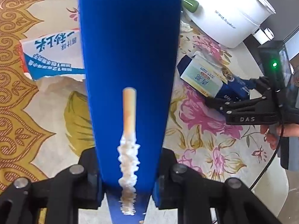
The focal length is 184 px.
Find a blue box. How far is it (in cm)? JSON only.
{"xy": [129, 25], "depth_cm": 4.3}
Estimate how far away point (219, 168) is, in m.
0.24
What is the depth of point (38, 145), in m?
0.17
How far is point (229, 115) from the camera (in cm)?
22.2
